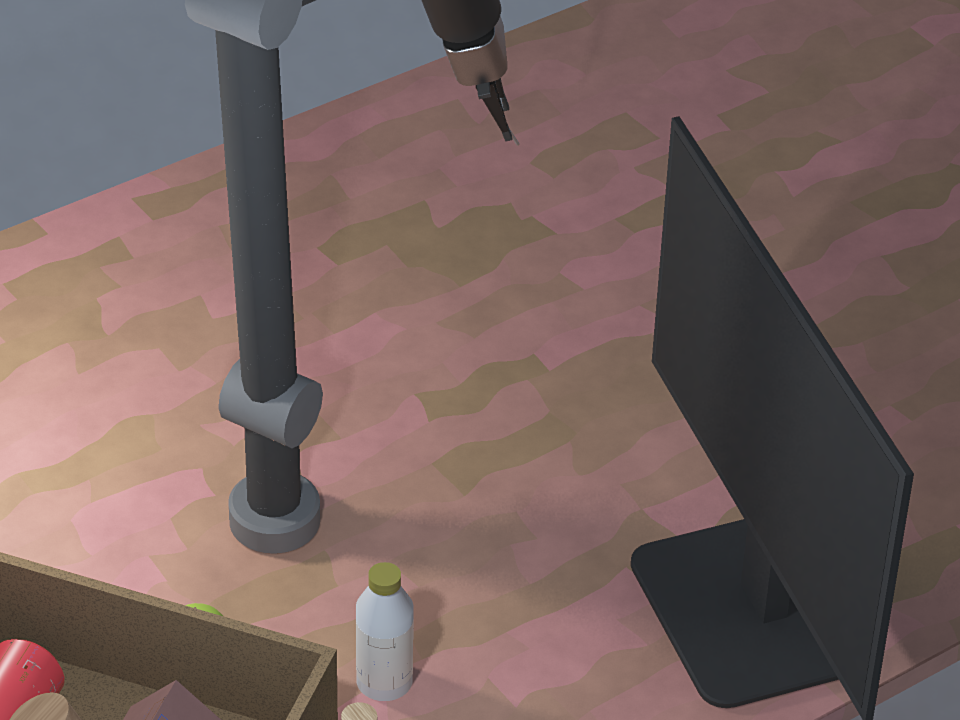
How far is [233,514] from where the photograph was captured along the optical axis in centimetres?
298.9

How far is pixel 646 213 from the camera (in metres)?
3.40

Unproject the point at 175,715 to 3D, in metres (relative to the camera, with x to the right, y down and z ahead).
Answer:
(-0.271, 0.317, 2.715)

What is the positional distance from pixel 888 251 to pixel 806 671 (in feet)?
2.12

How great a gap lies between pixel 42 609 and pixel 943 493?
2.998 ft

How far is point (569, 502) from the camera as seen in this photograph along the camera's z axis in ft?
10.03

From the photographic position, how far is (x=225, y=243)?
334.2 cm

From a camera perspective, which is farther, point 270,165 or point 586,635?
point 586,635

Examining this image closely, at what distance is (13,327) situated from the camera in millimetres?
3232

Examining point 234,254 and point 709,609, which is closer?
point 234,254

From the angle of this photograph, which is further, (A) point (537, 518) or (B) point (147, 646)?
(A) point (537, 518)

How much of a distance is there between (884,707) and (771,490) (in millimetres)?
1272

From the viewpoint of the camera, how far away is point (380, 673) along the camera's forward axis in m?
2.83

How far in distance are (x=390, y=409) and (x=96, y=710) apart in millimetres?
495

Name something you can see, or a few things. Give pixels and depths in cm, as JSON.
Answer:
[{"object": "monitor", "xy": [772, 465], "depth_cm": 278.2}]

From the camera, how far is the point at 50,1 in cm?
511.3

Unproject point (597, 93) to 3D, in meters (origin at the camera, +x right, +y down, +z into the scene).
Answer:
(0.137, -0.311, 3.556)

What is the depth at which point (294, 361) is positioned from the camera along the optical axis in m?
2.87
